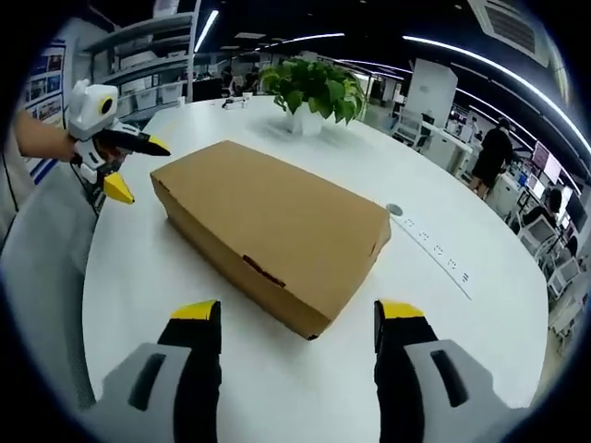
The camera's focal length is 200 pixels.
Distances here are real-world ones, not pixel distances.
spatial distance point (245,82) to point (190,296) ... 6355 mm.
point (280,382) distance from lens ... 139 mm.
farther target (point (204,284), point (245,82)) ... Point (245,82).
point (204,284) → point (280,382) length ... 144 mm.
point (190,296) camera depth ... 195 mm.
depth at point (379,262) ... 269 mm.
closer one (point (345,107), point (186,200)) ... Point (186,200).
